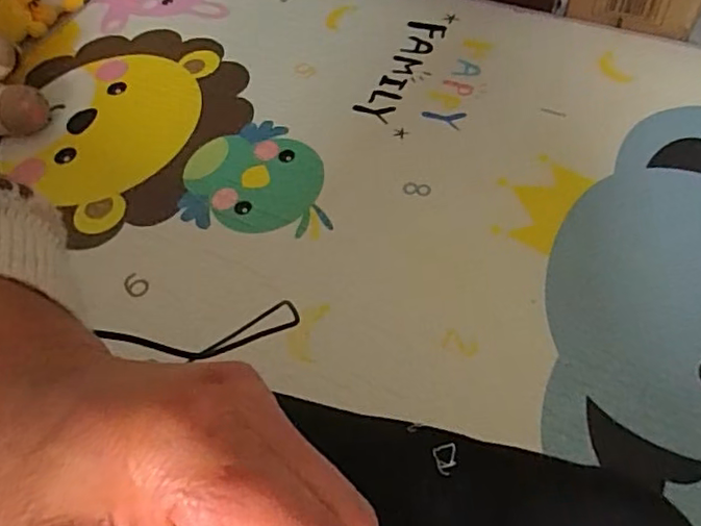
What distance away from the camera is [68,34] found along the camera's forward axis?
1.301 metres

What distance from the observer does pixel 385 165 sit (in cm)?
107.0

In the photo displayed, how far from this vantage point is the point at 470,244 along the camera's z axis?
97.5 centimetres

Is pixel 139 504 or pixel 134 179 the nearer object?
pixel 139 504

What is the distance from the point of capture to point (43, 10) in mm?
1330

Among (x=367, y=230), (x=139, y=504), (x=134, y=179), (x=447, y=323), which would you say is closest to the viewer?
(x=139, y=504)

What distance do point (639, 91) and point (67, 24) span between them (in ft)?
3.976

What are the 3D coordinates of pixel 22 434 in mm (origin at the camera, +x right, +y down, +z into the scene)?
(-80, 40, 156)

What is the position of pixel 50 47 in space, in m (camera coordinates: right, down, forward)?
(-0.671, -0.484, 1.313)

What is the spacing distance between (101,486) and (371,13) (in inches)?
51.38

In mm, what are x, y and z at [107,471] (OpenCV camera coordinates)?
(-53, 44, 141)

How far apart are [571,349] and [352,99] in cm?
60.3

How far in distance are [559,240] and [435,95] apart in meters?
0.381

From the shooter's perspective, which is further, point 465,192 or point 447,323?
point 465,192

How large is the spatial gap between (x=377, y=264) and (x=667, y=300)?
42.7 cm

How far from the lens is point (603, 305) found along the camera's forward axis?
2.941ft

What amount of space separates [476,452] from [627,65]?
3.551 ft

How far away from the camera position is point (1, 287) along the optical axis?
8.11 inches

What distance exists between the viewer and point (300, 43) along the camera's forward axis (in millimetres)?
1252

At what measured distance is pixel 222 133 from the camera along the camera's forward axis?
116.7cm

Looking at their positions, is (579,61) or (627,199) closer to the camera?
(627,199)

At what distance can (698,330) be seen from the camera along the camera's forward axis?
34.14 inches

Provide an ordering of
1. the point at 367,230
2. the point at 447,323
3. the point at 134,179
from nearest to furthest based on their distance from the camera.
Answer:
the point at 447,323
the point at 367,230
the point at 134,179
